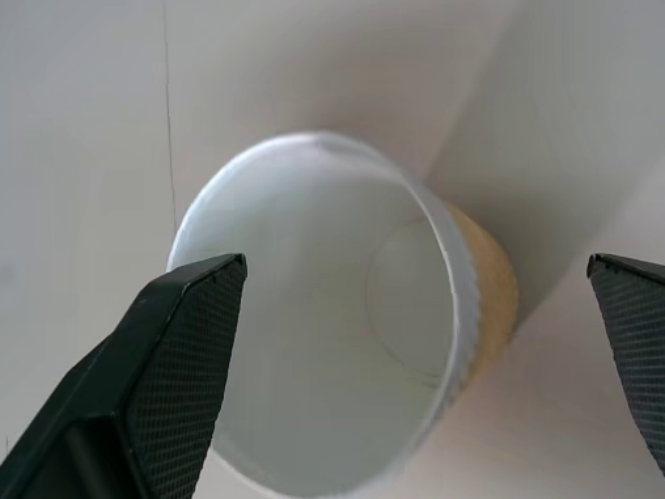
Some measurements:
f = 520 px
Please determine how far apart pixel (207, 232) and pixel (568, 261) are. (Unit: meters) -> 0.103 m.
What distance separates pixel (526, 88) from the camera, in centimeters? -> 15.7 cm.
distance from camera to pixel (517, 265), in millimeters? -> 158 mm.
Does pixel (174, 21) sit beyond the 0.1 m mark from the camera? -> Yes.
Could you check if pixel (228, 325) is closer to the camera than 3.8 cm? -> No.
